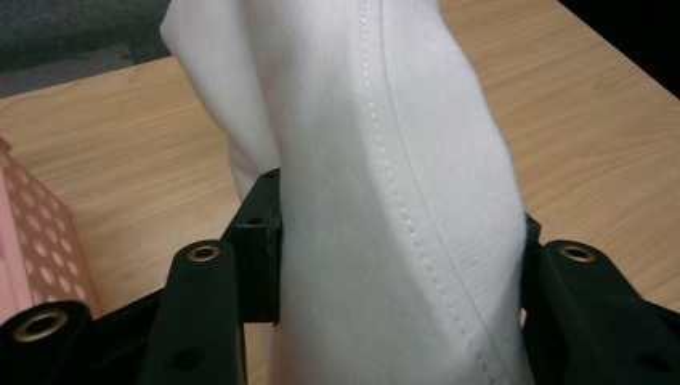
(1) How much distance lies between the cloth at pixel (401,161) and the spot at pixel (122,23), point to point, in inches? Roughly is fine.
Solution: Estimated: 57 inches.
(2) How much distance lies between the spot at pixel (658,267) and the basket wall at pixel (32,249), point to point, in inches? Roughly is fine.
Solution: Estimated: 15 inches.
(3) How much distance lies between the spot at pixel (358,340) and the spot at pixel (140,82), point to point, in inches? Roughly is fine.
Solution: Estimated: 12 inches.
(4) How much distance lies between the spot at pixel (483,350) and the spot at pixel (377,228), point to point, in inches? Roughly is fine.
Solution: Estimated: 1 inch.
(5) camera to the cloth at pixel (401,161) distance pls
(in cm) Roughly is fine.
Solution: Roughly 7 centimeters from the viewpoint.
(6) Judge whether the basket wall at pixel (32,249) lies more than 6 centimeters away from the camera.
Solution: yep
